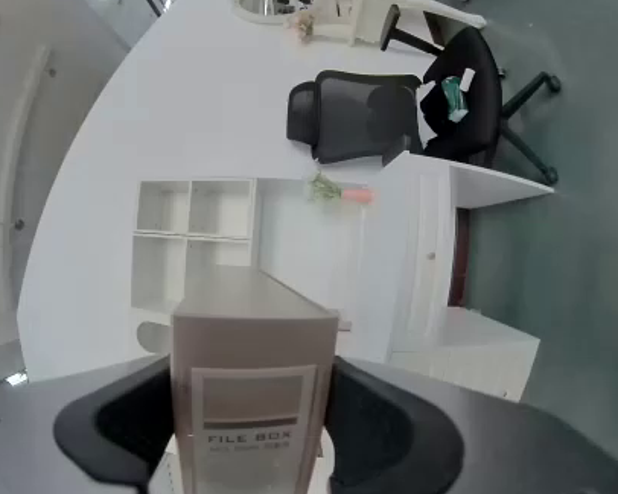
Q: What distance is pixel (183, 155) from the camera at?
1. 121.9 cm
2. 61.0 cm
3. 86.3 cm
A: 1.
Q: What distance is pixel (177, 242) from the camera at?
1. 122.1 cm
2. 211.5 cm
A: 1.
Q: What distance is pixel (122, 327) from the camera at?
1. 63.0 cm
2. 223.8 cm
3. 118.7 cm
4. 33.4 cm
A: 3.
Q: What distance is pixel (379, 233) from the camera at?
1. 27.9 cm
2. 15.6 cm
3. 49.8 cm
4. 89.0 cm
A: 4.
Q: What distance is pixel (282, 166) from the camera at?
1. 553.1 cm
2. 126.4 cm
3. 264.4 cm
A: 2.
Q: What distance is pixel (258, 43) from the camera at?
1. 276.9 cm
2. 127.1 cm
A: 2.
